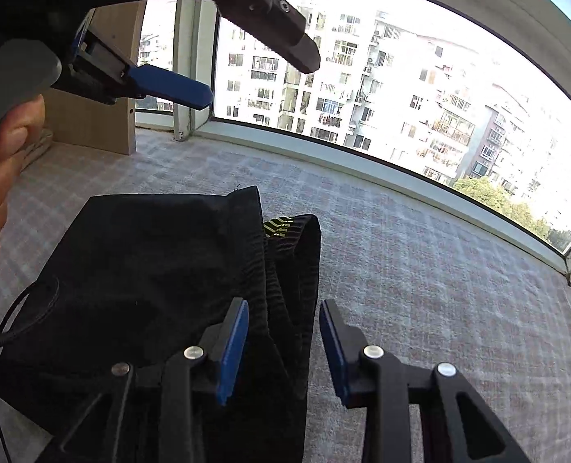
Q1. depth of the black garment at (x=150, y=277)
A1. It's 149mm away.

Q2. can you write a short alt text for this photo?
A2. black garment on a grey patterned cloth beside a sunny window, seen past robotic gripper fingers.

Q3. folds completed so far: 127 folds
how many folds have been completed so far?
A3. 127 folds

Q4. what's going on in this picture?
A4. a dark piece of clothing lies partly folded on a grey patterned fabric surface by a big window, with gripper jaws in the foreground and apartment buildings outside.

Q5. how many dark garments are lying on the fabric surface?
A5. just one

Q6. How far into the scene is the spot at pixel (x=388, y=221), counting from the camera?
A6. The depth is 278mm.

